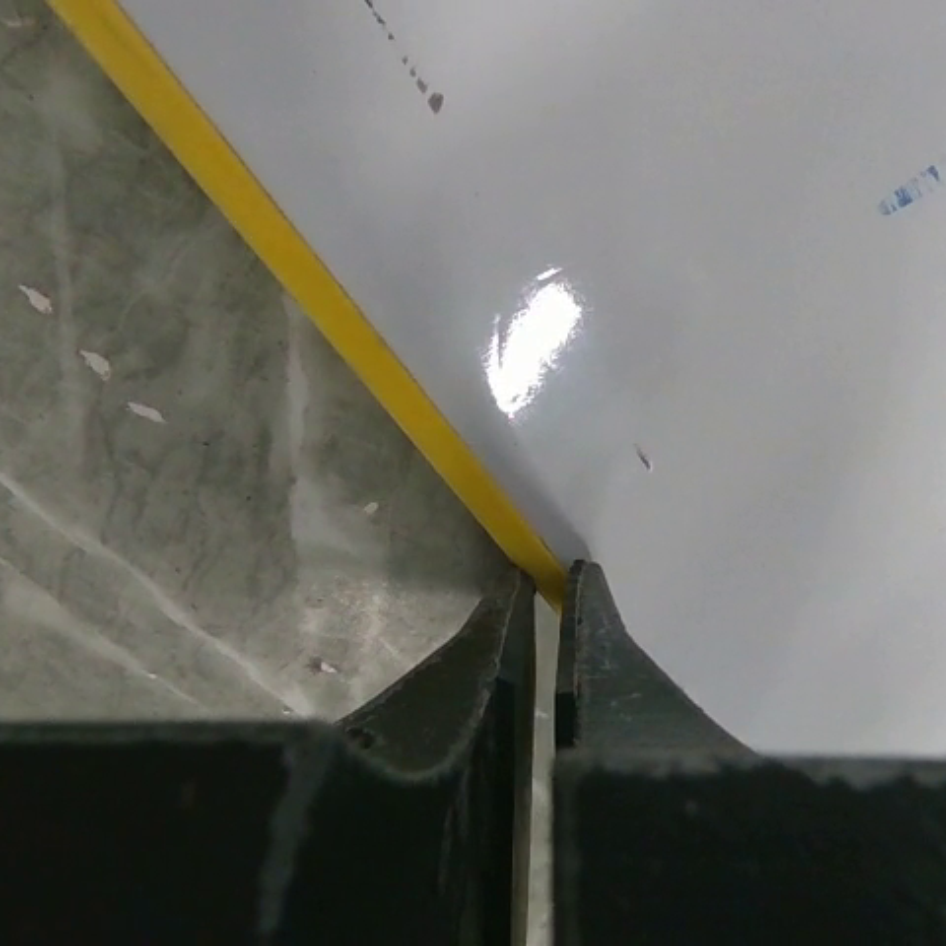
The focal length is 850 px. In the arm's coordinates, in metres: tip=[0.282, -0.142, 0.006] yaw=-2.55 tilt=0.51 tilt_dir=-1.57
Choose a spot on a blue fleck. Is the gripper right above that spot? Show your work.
Blue fleck: pixel (913, 188)
Where the gripper would land: (549, 568)
Error right in the picture ≈ 0.061 m
Error up in the picture ≈ 0.064 m
Picture right, in the arm's axes = (cos(yaw), sin(yaw)) = (cos(-2.55), sin(-2.55)) = (-0.830, -0.558)
Picture up, in the arm's axes = (-sin(yaw), cos(yaw)) = (0.558, -0.830)
Move = error right * picture right + error up * picture up = 0.061 * (-0.830, -0.558) + 0.064 * (0.558, -0.830) = (-0.015, -0.087) m
New position = tip + move = (0.282, -0.142) + (-0.015, -0.087) = (0.267, -0.229) m
Length of the move = sqrt((-0.015)^2 + (-0.087)^2) = 0.088 m
Lined up (within 0.02 m)? 0.088 >= 0.02, so no
